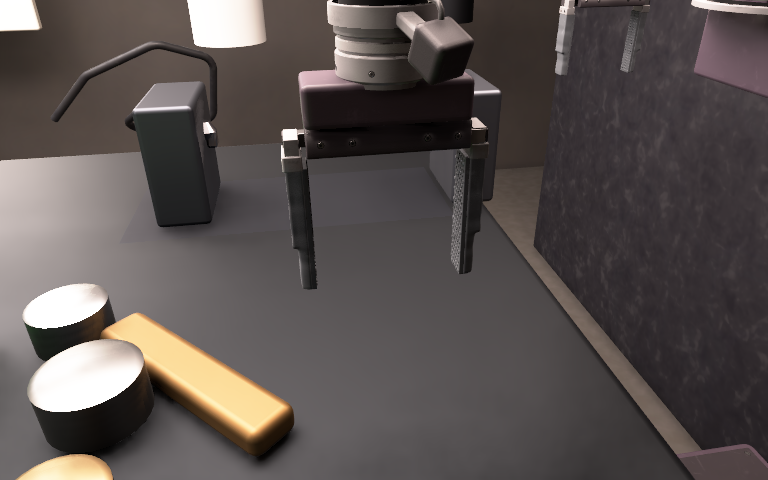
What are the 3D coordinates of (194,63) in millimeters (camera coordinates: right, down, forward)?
(-886, -825, 2631)

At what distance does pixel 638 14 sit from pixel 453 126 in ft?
2.38

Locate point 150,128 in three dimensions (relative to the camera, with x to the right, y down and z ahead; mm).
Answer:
(-317, -151, 764)

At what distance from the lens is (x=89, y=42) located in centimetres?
251.7

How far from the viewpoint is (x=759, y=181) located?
3.853ft

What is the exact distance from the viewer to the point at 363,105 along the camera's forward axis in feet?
1.17

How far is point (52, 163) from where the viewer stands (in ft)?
3.56

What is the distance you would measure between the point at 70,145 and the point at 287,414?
8.928 feet

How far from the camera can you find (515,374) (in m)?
0.55

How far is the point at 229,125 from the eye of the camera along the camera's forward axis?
279.2 centimetres

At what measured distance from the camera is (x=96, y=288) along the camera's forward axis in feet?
1.98

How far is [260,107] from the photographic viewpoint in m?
2.78

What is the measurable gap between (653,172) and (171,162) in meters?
1.26

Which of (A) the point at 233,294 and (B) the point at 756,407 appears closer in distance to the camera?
(A) the point at 233,294

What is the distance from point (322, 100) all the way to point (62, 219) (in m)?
0.69

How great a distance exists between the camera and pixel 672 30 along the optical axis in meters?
1.40

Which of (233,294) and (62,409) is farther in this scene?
(233,294)

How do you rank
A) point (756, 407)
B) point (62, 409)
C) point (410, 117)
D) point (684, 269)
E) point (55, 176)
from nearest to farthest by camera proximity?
point (410, 117) → point (62, 409) → point (55, 176) → point (756, 407) → point (684, 269)

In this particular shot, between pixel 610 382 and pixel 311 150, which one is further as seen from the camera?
pixel 610 382

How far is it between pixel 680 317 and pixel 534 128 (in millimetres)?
1801

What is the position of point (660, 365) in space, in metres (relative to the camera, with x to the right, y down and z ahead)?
(0.770, 0.349, 1.566)

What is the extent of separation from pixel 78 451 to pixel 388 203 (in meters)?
0.56

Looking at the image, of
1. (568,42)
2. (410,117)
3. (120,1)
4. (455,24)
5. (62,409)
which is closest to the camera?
(455,24)
